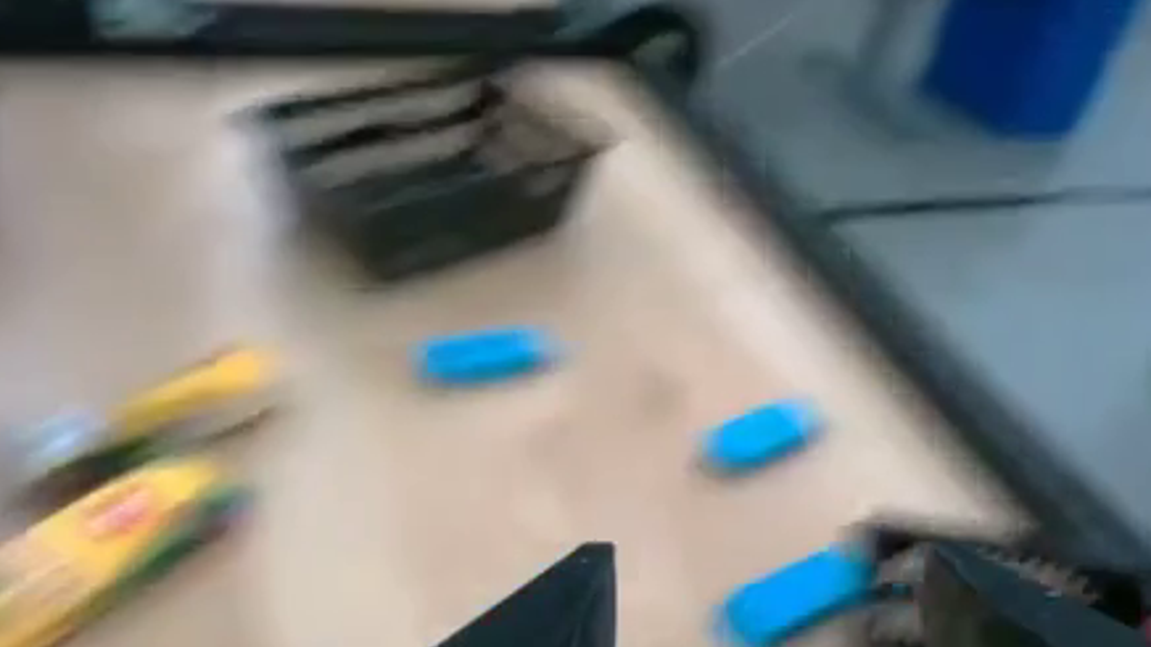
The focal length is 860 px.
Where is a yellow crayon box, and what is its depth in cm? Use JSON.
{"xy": [3, 606], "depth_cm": 24.6}
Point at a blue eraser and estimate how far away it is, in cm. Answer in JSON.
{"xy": [761, 437], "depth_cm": 37.7}
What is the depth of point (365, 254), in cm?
39.8
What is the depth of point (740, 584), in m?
0.329
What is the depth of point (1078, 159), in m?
3.111
